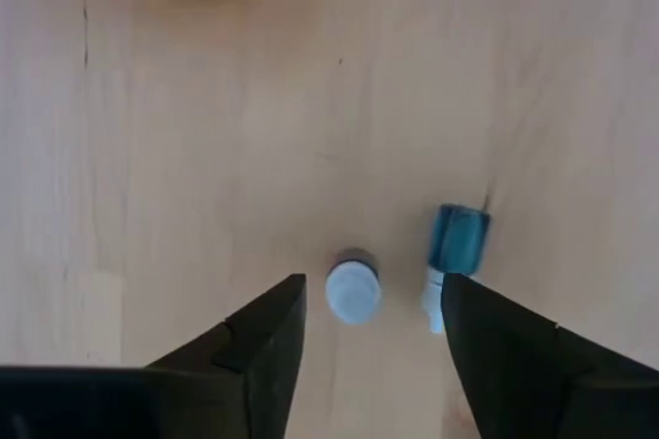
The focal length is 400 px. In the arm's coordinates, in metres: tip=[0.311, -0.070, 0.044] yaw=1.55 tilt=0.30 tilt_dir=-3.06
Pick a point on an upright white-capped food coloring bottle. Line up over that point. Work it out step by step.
Upright white-capped food coloring bottle: pixel (353, 292)
Where the gripper would land: (362, 285)
Error right in the image ~ -0.003 m
Error up in the image ~ -0.001 m
Image right, in the arm's axes = (cos(yaw), sin(yaw)) = (cos(1.55), sin(1.55)) = (0.021, 1.000)
Image up, in the arm's axes = (-sin(yaw), cos(yaw)) = (-1.000, 0.021)
Move = error right * image right + error up * image up = -0.003 * (0.021, 1.000) + (-0.001) * (-1.000, 0.021) = (0.001, -0.003) m
Target = tip + move = (0.311, -0.070) + (0.001, -0.003) = (0.312, -0.073) m
Length of the move = sqrt(0.001**2 + (-0.003)**2) = 0.003 m
Lined up before the move (within 0.02 m)? 0.003 < 0.02, so yes
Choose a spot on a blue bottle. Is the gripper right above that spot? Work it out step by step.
Blue bottle: pixel (460, 240)
Where the gripper would land: (362, 285)
Error right in the image ~ 0.034 m
Error up in the image ~ 0.012 m
Image right, in the arm's axes = (cos(yaw), sin(yaw)) = (cos(1.55), sin(1.55)) = (0.021, 1.000)
Image up, in the arm's axes = (-sin(yaw), cos(yaw)) = (-1.000, 0.021)
Move = error right * image right + error up * image up = 0.034 * (0.021, 1.000) + 0.012 * (-1.000, 0.021) = (-0.011, 0.034) m
Target = tip + move = (0.311, -0.070) + (-0.011, 0.034) = (0.300, -0.036) m
Length of the move = sqrt((-0.011)**2 + 0.034**2) = 0.036 m
Lined up (within 0.02 m)? 0.036 >= 0.02, so no
